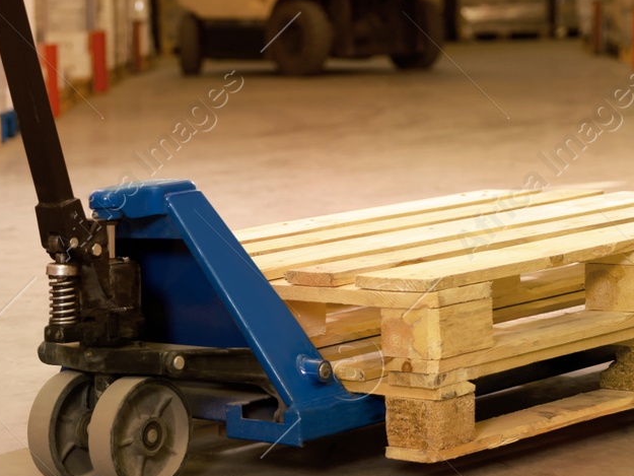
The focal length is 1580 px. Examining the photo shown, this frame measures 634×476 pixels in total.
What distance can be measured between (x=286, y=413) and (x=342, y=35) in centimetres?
1131

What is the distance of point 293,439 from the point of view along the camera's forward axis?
3008 mm

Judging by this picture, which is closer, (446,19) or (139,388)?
(139,388)

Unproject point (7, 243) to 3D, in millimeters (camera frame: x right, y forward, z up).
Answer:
(-1186, 6013, -22)

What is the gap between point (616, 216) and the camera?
381 centimetres

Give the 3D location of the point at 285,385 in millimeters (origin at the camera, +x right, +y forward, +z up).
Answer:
(-61, 3019, -277)

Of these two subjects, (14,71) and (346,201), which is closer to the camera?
(14,71)

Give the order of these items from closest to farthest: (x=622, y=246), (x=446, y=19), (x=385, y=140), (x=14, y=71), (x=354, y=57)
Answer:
(x=14, y=71)
(x=622, y=246)
(x=385, y=140)
(x=354, y=57)
(x=446, y=19)

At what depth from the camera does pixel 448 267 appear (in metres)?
3.15

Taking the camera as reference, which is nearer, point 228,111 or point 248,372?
point 248,372

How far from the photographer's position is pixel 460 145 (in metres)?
8.86

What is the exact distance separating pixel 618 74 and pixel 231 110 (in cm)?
411

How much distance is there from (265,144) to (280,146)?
0.15 m

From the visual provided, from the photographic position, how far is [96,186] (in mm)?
7637

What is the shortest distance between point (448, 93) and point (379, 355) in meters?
8.99

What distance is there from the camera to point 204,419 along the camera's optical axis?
3.31 metres

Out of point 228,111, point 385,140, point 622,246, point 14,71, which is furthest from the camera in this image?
point 228,111

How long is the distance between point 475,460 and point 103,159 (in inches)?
219

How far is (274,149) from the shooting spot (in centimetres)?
884

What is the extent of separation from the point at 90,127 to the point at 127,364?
24.1 ft

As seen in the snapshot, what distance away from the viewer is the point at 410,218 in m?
3.94

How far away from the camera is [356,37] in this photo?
14191mm

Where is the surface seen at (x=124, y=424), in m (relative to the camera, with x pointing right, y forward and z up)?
(-0.37, 3.06, -0.36)
